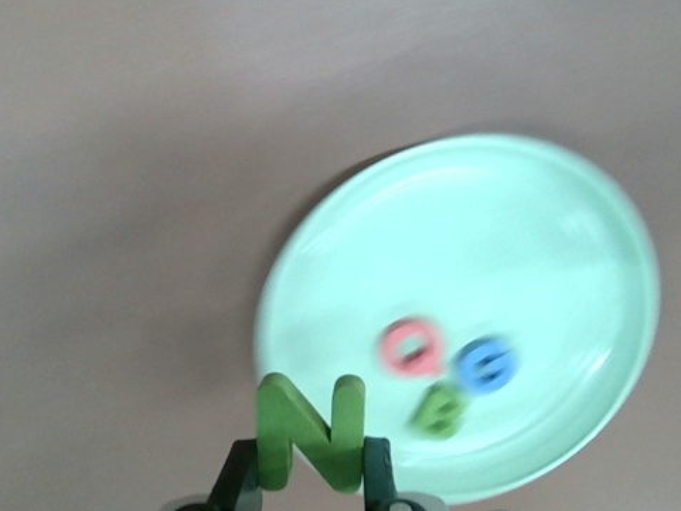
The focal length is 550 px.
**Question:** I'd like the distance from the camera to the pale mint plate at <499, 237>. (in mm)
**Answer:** Roughly 277 mm

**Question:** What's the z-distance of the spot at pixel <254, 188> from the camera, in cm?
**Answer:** Roughly 26.1 cm

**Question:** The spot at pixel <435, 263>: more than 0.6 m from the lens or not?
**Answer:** Nope

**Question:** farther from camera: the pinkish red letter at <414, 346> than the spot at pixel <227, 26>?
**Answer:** Yep

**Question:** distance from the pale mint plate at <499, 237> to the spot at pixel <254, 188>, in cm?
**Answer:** Roughly 12.4 cm

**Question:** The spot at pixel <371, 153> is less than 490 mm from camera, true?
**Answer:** Yep

